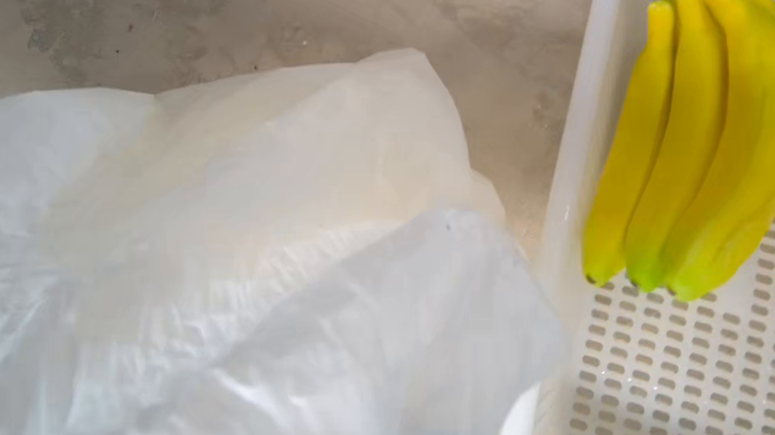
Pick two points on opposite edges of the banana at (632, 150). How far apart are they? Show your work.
Physical span ≈ 15.5 cm
Endpoints: (594, 283), (673, 9)
Span in pixels = √((673 - 594)² + (283 - 9)²) = 285 px
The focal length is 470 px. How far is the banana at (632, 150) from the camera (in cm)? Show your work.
Depth = focal length · physical span / span in pixels = 470 · 15.5 / 285 = 25.6 cm
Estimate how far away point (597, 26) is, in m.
0.25
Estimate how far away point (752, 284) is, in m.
0.32
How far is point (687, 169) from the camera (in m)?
0.24
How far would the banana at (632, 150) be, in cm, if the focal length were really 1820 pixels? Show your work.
Depth = focal length · physical span / span in pixels = 1820 · 15.5 / 285 = 99.0 cm
